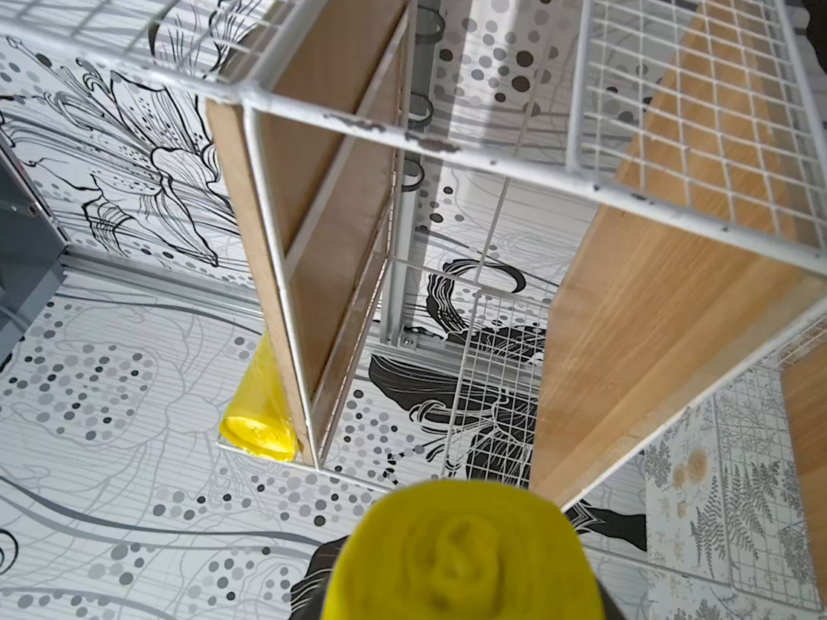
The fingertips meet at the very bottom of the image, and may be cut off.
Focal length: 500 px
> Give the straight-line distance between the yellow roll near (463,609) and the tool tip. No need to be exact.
3 cm
